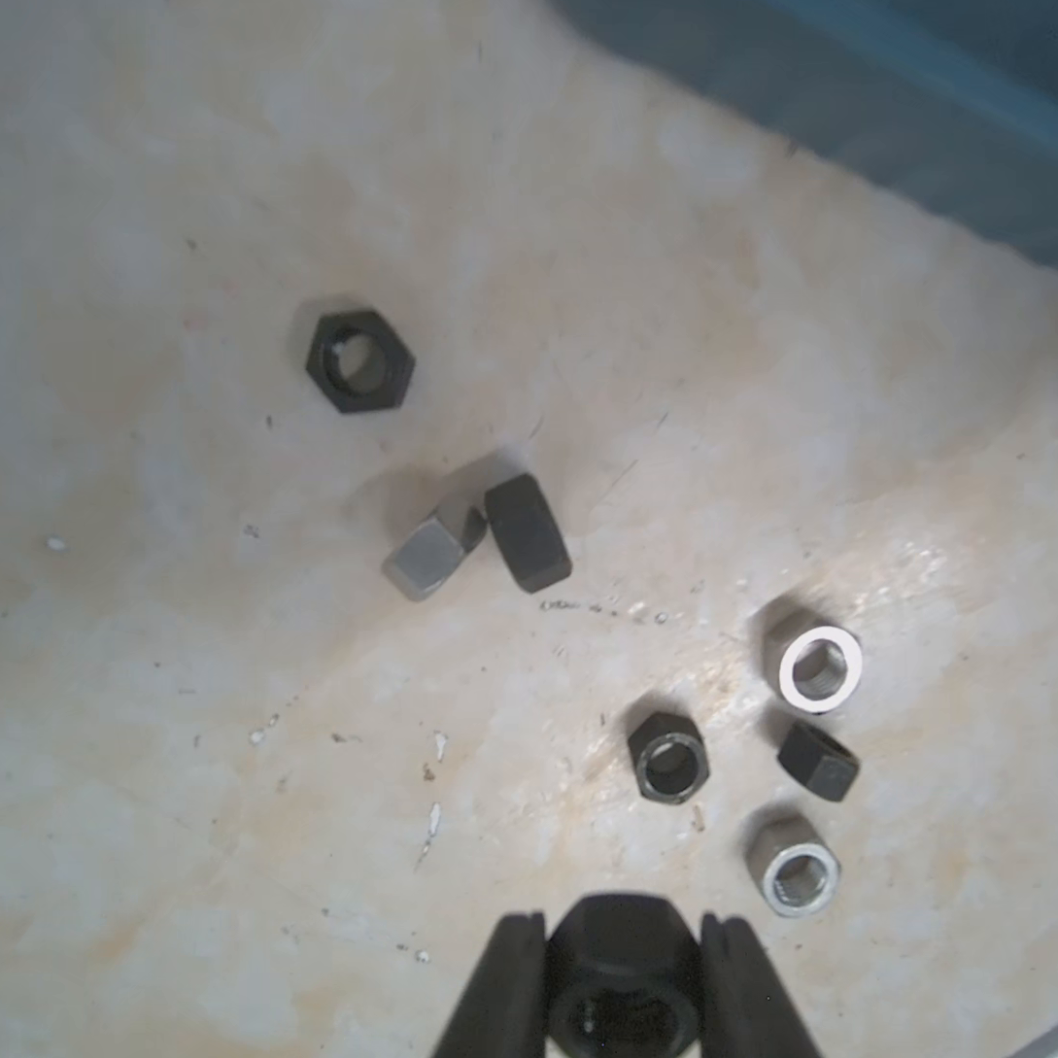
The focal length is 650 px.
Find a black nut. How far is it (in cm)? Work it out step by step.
Location: (358, 365)
Endpoints: (306, 367), (412, 355)
Size in pixels = sqrt((412 - 306)^2 + (367 - 355)^2) = 107 px
Actual size ≈ 2.3 cm
Depth = focal length * actual size / size in pixels = 650 * 2.3 / 107 = 14.0 cm
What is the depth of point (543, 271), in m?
0.15
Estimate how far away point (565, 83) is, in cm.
14.7
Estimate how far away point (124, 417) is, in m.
0.15
